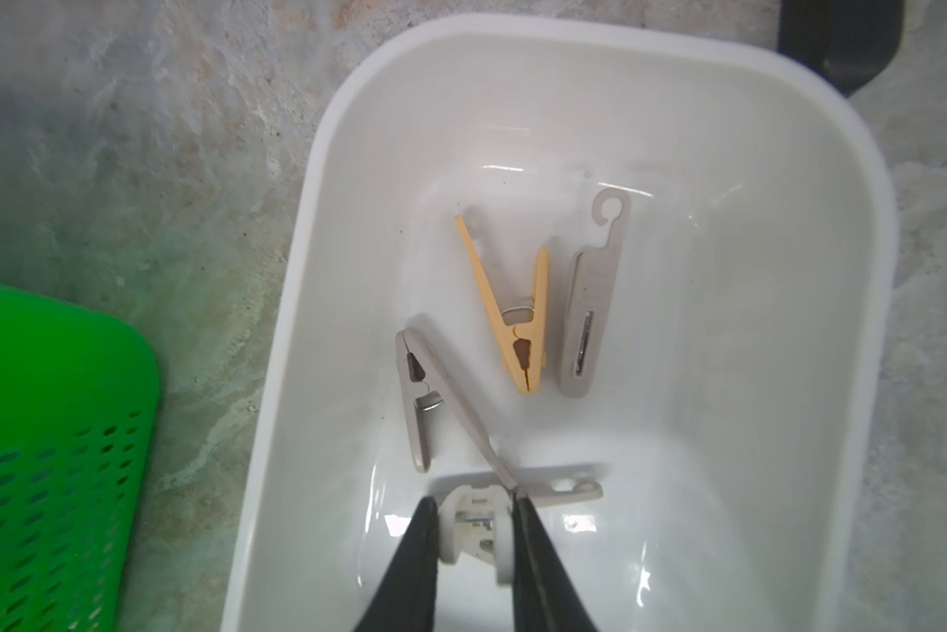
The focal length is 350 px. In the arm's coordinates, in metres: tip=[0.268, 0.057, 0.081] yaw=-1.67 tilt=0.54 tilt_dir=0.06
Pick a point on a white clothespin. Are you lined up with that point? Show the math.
White clothespin: pixel (503, 541)
Where the gripper would land: (498, 450)
Gap right in the picture ≈ 0.005 m
Gap up in the picture ≈ -0.001 m
Picture right, in the arm's axes = (cos(yaw), sin(yaw)) = (cos(-1.67), sin(-1.67)) = (-0.099, -0.995)
Picture up, in the arm's axes = (-sin(yaw), cos(yaw)) = (0.995, -0.099)
Move = gap right × picture right + gap up × picture up = 0.005 × (-0.099, -0.995) + (-0.001) × (0.995, -0.099) = (-0.001, -0.005) m
Goal = tip + move = (0.268, 0.057) + (-0.001, -0.005) = (0.267, 0.052) m
Length of the move = √((-0.001)² + (-0.005)²) = 0.005 m
Lined up (within 0.02 m)? 0.005 < 0.02, so yes
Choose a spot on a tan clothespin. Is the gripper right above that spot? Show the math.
Tan clothespin: pixel (536, 329)
Where the gripper would land: (498, 450)
Gap right in the picture ≈ 0.016 m
Gap up in the picture ≈ 0.049 m
Picture right, in the arm's axes = (cos(yaw), sin(yaw)) = (cos(-1.67), sin(-1.67)) = (-0.099, -0.995)
Picture up, in the arm's axes = (-sin(yaw), cos(yaw)) = (0.995, -0.099)
Move = gap right × picture right + gap up × picture up = 0.016 × (-0.099, -0.995) + 0.049 × (0.995, -0.099) = (0.047, -0.021) m
Goal = tip + move = (0.268, 0.057) + (0.047, -0.021) = (0.315, 0.036) m
Length of the move = √(0.047² + (-0.021)²) = 0.051 m
Lined up (within 0.02 m)? 0.051 ≥ 0.02, so no
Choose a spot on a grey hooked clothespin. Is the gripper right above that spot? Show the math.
Grey hooked clothespin: pixel (591, 296)
Where the gripper would land: (498, 450)
Gap right in the picture ≈ 0.037 m
Gap up in the picture ≈ 0.061 m
Picture right, in the arm's axes = (cos(yaw), sin(yaw)) = (cos(-1.67), sin(-1.67)) = (-0.099, -0.995)
Picture up, in the arm's axes = (-sin(yaw), cos(yaw)) = (0.995, -0.099)
Move = gap right × picture right + gap up × picture up = 0.037 × (-0.099, -0.995) + 0.061 × (0.995, -0.099) = (0.057, -0.043) m
Goal = tip + move = (0.268, 0.057) + (0.057, -0.043) = (0.325, 0.014) m
Length of the move = √(0.057² + (-0.043)²) = 0.071 m
Lined up (within 0.02 m)? 0.071 ≥ 0.02, so no
